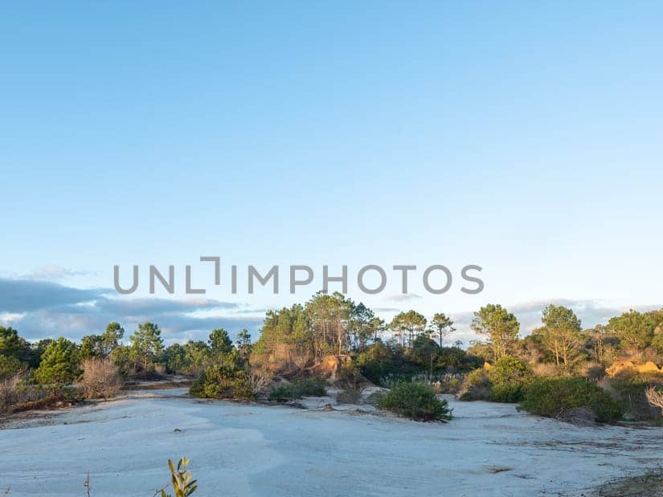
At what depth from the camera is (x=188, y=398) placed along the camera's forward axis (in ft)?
84.7

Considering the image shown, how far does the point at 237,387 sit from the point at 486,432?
39.4 ft

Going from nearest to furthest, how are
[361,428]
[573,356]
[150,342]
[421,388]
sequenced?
[361,428] < [421,388] < [573,356] < [150,342]

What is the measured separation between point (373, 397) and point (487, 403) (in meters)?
5.45

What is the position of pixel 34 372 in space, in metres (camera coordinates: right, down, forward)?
(-15.66, 6.56, 30.69)

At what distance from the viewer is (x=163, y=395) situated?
26.9m

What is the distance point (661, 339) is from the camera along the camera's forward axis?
133 feet

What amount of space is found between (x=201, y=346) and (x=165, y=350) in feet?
12.0

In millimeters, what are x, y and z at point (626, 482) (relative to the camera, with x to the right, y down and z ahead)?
(4428, 3579, 9319)

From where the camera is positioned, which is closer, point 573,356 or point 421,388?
point 421,388

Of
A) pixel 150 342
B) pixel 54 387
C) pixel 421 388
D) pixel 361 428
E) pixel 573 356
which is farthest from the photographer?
pixel 150 342

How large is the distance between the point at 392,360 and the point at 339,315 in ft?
23.8

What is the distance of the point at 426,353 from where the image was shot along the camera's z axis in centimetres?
5061

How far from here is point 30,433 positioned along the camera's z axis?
54.4ft

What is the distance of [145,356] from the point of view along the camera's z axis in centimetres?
4807

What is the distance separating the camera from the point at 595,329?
4870 centimetres

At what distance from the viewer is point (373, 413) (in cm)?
2246

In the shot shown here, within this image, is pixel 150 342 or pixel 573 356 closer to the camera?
pixel 573 356

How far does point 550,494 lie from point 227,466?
18.7 feet

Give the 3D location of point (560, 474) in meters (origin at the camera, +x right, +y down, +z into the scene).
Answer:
(4.13, 4.16, 11.14)

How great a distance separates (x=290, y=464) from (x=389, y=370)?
1337 inches

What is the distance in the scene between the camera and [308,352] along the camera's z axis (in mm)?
47501
